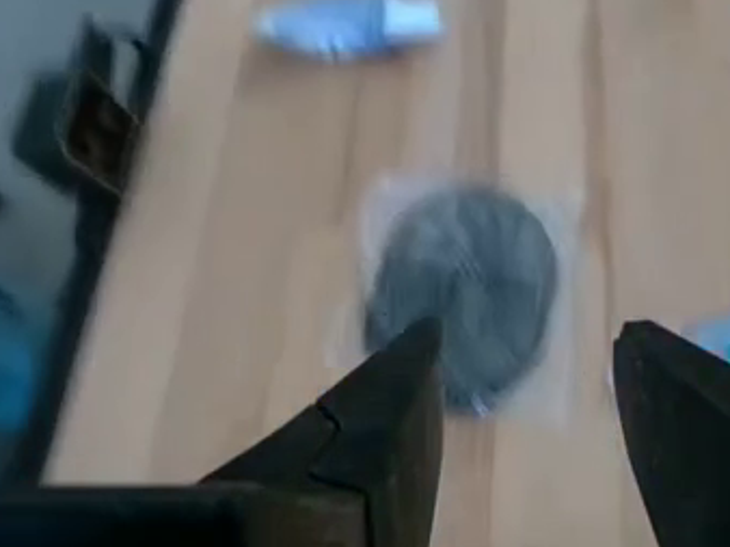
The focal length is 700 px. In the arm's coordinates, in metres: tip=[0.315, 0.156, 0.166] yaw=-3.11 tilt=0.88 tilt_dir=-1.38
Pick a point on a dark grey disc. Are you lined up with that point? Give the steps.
Dark grey disc: pixel (467, 264)
Where the gripper would land, going straight down: (578, 501)
Offset right in the picture ≈ -0.038 m
Offset up in the picture ≈ 0.090 m
Picture right, in the arm's axes = (cos(yaw), sin(yaw)) = (cos(-3.11), sin(-3.11)) = (-1.000, -0.032)
Picture up, in the arm's axes = (-sin(yaw), cos(yaw)) = (0.032, -1.000)
Move = offset right * picture right + offset up * picture up = -0.038 * (-1.000, -0.032) + 0.090 * (0.032, -1.000) = (0.041, -0.089) m
New position = tip + move = (0.315, 0.156) + (0.041, -0.089) = (0.356, 0.067) m
Length of the move = sqrt(0.041^2 + (-0.089)^2) = 0.098 m
Lined up (within 0.02 m)? 0.098 >= 0.02, so no
